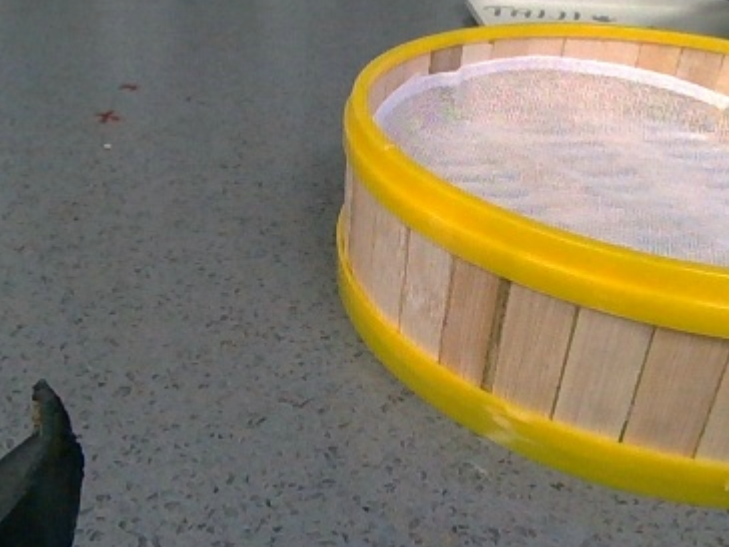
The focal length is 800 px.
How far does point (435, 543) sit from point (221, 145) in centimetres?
25.0

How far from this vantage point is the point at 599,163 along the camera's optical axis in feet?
1.065

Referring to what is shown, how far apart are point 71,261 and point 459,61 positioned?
0.178 metres

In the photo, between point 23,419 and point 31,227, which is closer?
point 23,419

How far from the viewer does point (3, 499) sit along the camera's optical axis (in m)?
0.079

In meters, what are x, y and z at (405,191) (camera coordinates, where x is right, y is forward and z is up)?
(0.011, 0.218, 0.022)

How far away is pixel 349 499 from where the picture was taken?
0.672 feet

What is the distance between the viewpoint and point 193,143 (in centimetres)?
39.1

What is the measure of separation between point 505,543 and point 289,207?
18.4 centimetres

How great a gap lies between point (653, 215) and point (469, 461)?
125mm

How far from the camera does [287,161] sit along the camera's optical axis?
1.243 ft

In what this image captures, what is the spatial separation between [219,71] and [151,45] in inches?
2.93

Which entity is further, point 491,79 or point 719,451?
point 491,79

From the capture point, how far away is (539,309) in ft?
0.653

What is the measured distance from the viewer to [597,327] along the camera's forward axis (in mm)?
193

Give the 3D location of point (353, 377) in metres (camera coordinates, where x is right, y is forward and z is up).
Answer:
(-0.003, 0.246, -0.032)

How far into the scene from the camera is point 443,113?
0.337 metres

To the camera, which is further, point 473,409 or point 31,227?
point 31,227

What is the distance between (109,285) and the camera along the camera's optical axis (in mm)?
280

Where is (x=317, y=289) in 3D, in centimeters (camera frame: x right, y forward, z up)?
(-1.7, 28.7, -0.6)

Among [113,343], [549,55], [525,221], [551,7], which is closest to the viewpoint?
[525,221]

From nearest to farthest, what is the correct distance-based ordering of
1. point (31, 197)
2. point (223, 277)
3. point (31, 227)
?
1. point (223, 277)
2. point (31, 227)
3. point (31, 197)

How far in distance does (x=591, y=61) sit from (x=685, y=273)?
0.679ft
